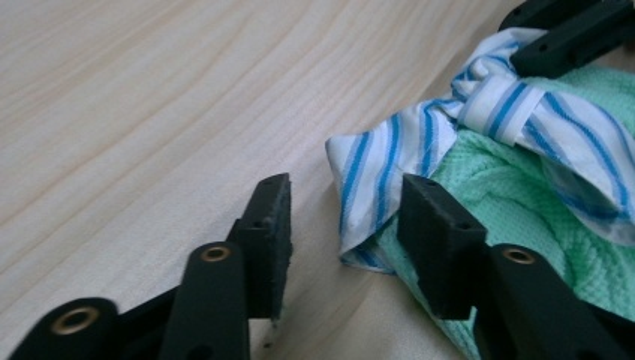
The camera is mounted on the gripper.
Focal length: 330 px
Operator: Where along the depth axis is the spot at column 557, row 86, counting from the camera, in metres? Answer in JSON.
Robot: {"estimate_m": 0.134}
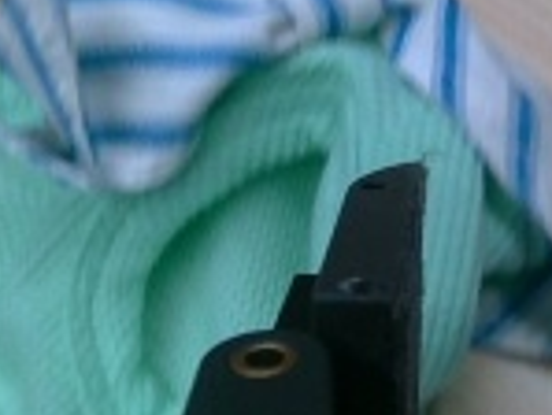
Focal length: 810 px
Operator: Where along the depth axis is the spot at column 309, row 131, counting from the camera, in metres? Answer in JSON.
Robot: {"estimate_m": 0.160}
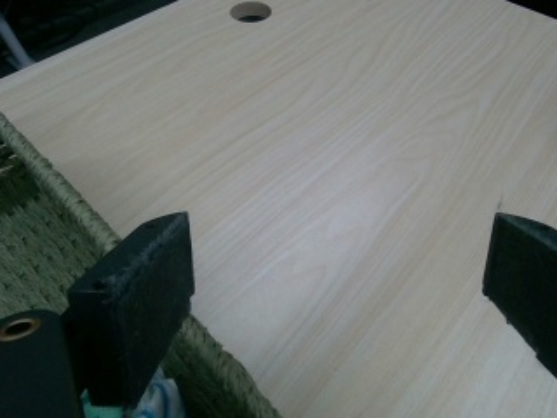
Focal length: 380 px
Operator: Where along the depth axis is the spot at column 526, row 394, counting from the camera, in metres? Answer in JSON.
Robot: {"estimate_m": 0.208}
